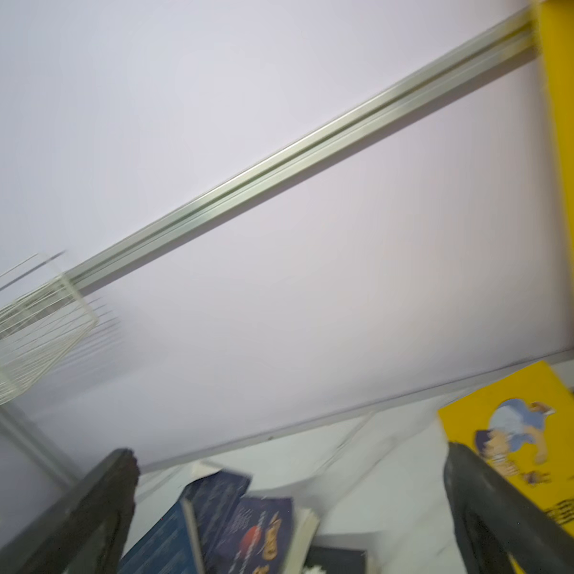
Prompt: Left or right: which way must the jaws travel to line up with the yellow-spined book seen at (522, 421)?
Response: right

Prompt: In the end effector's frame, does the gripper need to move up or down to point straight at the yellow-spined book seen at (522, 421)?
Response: down

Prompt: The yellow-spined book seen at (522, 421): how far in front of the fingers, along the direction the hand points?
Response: 7.7 inches

